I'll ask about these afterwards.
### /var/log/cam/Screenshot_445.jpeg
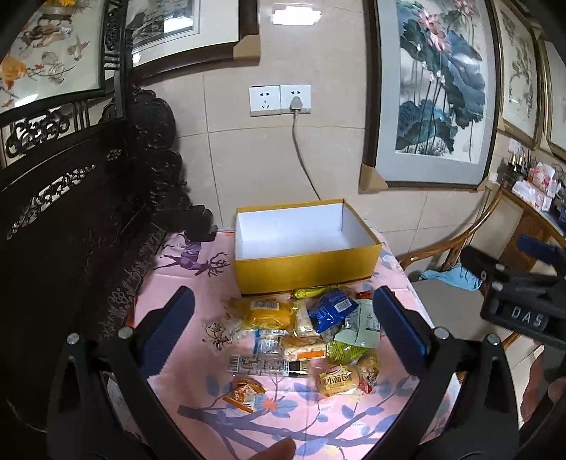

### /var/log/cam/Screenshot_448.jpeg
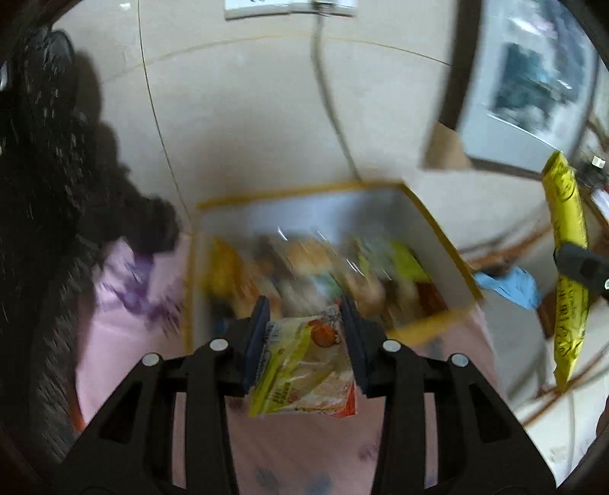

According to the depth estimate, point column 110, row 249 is 367 mm from the camera.
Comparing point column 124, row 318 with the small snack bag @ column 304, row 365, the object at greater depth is point column 124, row 318.
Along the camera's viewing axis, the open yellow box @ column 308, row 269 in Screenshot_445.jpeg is 449 mm out.
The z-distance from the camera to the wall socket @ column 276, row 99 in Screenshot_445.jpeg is 525 mm.
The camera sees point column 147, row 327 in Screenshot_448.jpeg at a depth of 289 mm.
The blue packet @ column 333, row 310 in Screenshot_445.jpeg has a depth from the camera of 371 mm.
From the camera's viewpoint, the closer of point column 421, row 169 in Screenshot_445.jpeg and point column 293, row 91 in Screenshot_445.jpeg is point column 293, row 91 in Screenshot_445.jpeg.
